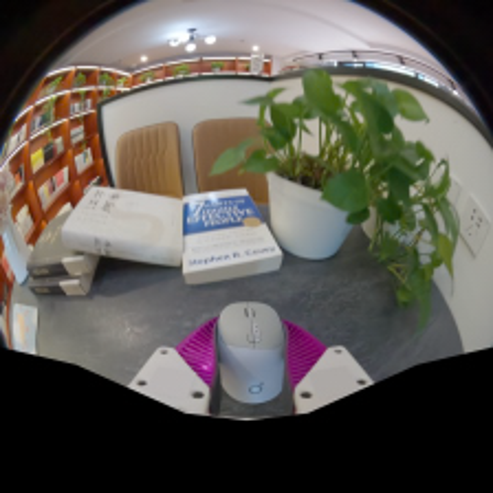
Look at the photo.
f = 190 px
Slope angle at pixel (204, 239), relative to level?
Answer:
about 2°
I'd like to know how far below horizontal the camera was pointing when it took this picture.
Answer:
about 43°
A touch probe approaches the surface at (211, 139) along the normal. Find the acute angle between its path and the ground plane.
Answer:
about 19°
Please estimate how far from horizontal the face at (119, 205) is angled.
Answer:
about 23°
